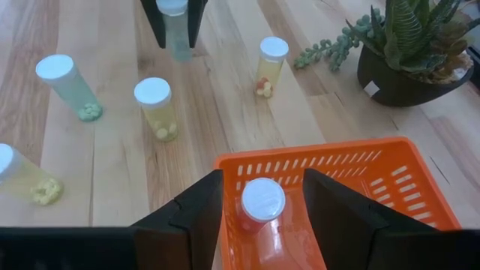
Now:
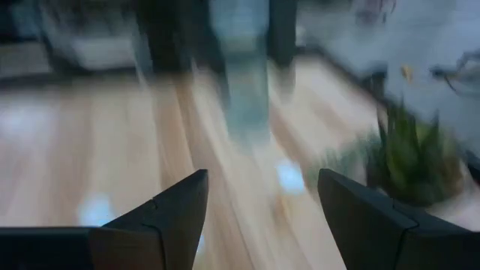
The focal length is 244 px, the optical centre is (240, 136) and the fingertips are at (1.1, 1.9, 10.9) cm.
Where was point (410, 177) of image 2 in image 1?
[407, 56]
